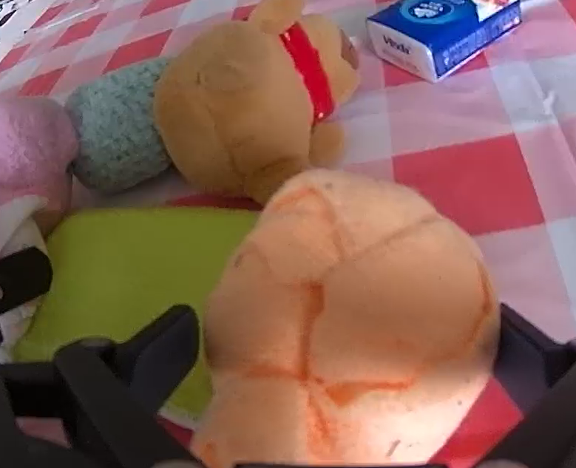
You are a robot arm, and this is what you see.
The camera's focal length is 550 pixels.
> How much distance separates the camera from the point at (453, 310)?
4.1 inches
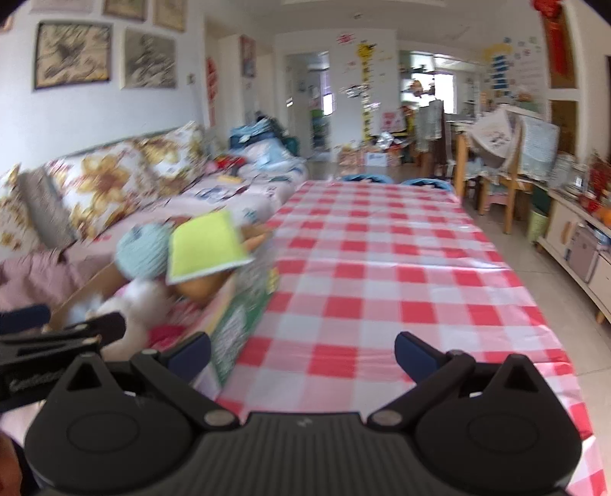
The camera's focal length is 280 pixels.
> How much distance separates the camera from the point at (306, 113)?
176.4 inches
